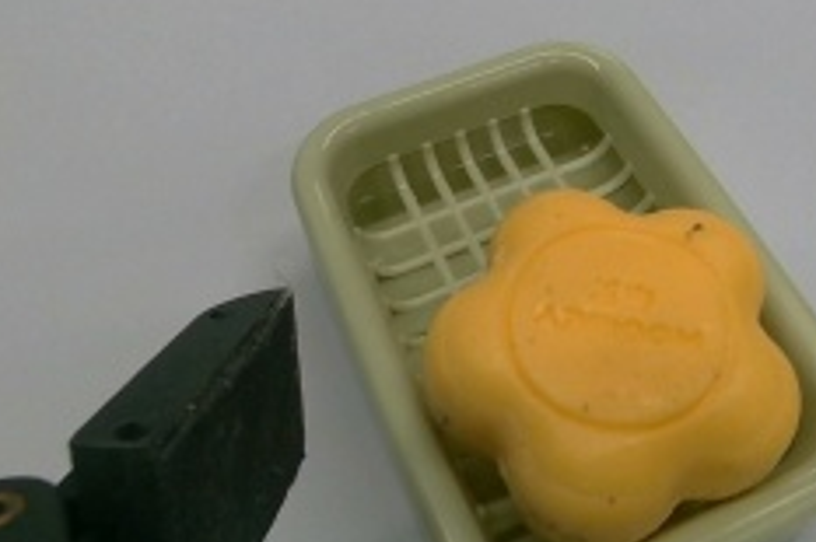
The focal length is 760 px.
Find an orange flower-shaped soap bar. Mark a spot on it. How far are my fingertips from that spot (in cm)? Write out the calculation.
Where the fingertips would meet: at (555, 341), depth ~ 11.4 cm
Orange flower-shaped soap bar: at (611, 372), depth ~ 12.2 cm
Ahead = object depth - fingertip depth = 12.2 - 11.4 = 0.8 cm
Right of the fingertips ~ 1.0 cm
Down from the fingertips ~ 0.6 cm
Total distance = sqrt(ahead**2 + right**2 + down**2) = sqrt(0.8**2 + 1.0**2 + 0.6**2) = 1.4 cm
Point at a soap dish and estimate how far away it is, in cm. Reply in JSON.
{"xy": [422, 162], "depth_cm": 18.5}
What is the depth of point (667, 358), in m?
0.123
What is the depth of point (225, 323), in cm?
8.5
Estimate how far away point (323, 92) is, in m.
0.221
